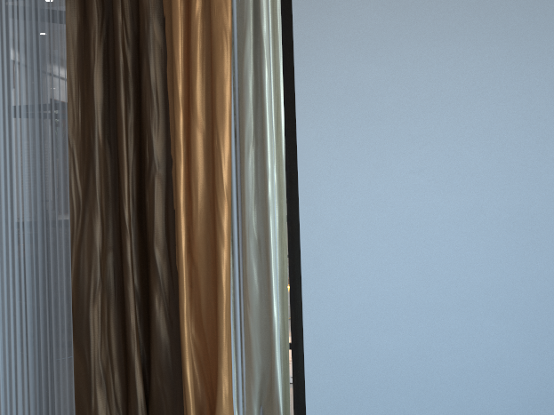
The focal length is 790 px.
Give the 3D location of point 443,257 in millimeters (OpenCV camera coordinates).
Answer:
(607, 181, 2960)

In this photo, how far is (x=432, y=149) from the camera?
2956 mm

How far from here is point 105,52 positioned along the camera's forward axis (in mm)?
2979

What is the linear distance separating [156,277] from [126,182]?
38 cm

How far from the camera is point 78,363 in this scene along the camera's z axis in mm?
2905

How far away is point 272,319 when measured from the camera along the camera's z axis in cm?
289

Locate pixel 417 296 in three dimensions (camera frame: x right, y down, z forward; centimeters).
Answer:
(52, 33, 298)

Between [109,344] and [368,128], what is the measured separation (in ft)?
4.17

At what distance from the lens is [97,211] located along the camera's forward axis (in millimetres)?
2943

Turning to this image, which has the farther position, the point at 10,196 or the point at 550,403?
the point at 10,196

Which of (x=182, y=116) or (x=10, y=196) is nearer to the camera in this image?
(x=182, y=116)

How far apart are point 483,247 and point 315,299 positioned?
0.64 m

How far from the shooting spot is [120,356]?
2979 millimetres

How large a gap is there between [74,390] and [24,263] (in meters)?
0.54

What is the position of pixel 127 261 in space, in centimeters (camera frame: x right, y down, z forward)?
(-56, 20, 293)

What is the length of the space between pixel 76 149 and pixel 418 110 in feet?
4.23

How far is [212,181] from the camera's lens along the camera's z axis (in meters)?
2.96

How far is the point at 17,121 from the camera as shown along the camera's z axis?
310cm

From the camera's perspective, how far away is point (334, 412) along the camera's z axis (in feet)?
9.93

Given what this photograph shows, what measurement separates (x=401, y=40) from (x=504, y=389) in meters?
1.33
